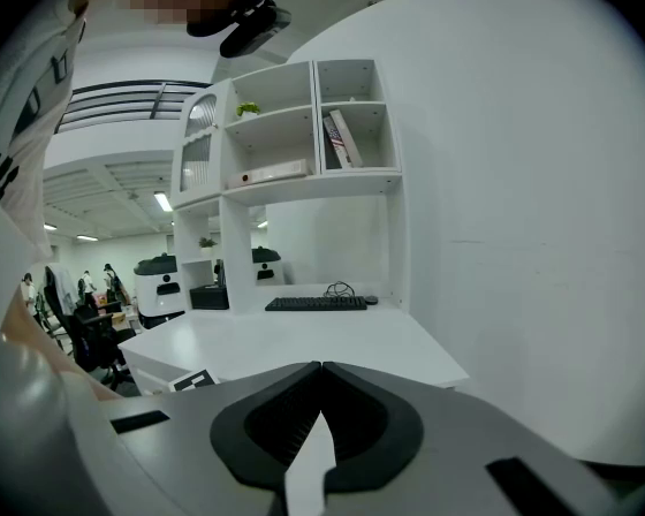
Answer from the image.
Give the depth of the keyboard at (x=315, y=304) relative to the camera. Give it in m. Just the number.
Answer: 0.690
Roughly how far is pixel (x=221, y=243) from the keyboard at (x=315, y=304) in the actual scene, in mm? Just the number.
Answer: 445
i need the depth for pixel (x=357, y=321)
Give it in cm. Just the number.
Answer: 53.6
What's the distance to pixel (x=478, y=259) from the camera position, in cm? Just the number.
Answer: 54.2
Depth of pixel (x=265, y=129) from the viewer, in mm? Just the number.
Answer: 671
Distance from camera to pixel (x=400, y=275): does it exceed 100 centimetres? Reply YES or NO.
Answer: NO
